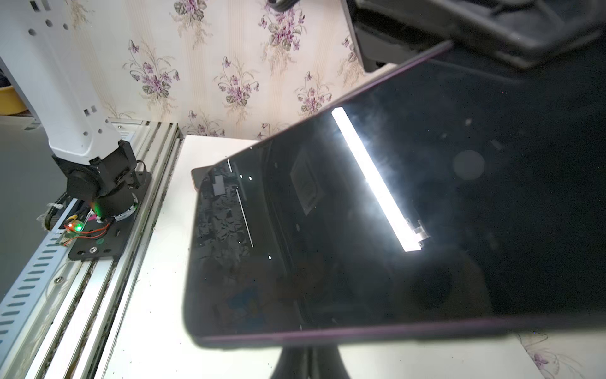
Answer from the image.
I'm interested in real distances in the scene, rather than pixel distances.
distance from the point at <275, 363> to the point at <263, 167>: 6 cm.
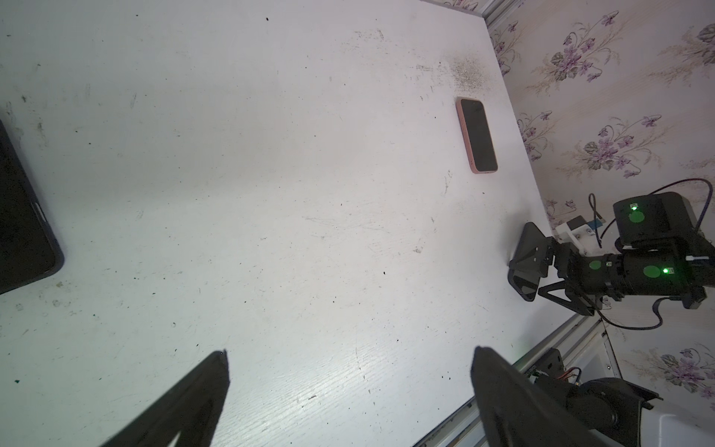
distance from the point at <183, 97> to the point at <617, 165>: 81 cm.
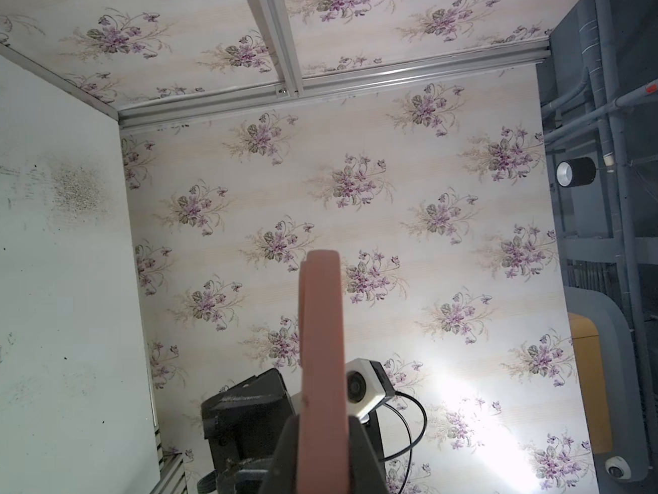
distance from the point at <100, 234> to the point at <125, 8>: 35 cm.
